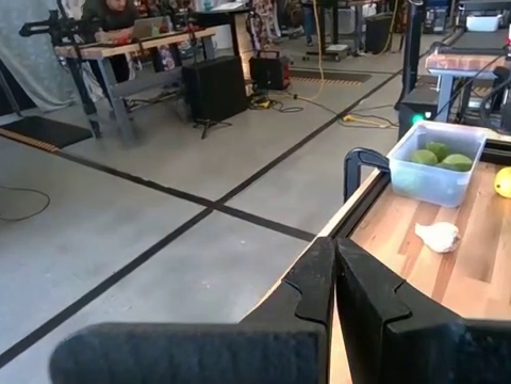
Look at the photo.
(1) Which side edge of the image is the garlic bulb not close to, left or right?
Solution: left
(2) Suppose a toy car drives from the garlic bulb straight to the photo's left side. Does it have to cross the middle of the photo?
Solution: yes
